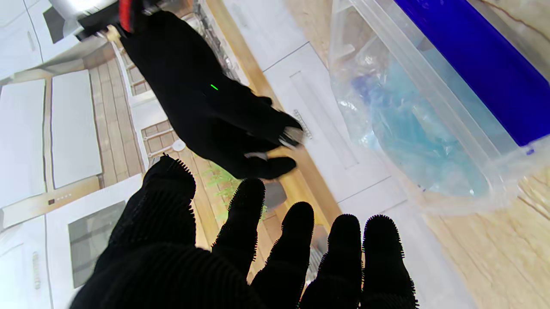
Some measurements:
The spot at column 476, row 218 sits 0.268 m from the camera.
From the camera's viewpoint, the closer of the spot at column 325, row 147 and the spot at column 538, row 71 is the spot at column 538, row 71.
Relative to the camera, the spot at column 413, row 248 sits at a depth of 0.412 m.
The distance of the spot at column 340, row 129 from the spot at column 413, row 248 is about 0.257 m.
